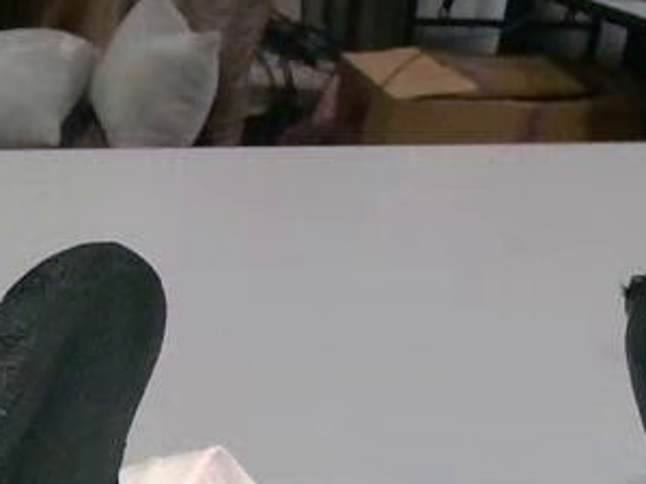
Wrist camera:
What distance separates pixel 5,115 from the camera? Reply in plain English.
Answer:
It's roughly 110.6 cm from the lens.
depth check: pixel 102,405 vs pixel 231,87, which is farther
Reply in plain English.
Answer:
Pixel 231,87 is further away.
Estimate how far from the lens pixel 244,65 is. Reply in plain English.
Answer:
Around 118.4 cm.
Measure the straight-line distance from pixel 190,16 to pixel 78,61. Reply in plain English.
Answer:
Roughly 17.6 cm.
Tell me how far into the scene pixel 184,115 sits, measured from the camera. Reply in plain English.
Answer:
Roughly 114.9 cm from the viewpoint.
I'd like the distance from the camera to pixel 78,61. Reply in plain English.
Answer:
That's 126.6 cm.
